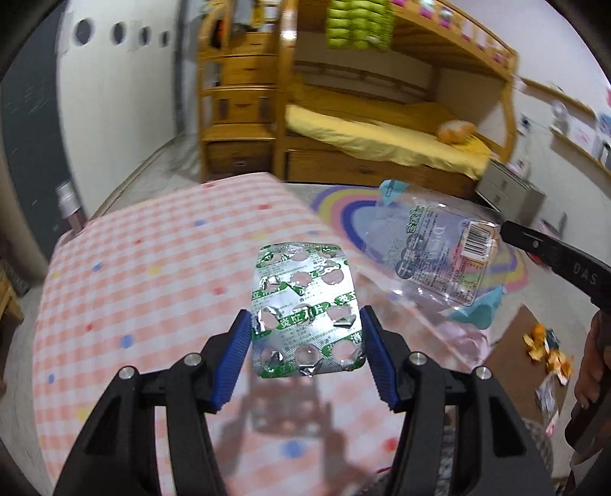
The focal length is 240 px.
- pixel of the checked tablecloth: [152, 275]
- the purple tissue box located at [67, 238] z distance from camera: not in frame
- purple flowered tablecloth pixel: no purple flowered tablecloth in this image
